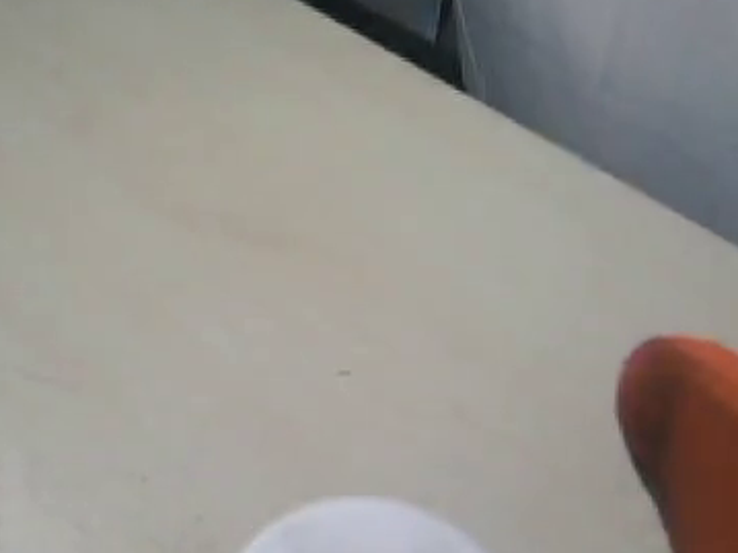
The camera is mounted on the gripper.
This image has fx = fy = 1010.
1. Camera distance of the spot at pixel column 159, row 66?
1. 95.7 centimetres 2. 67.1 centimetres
2
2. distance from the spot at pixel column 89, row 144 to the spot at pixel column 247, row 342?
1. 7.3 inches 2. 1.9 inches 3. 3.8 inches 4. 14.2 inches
1
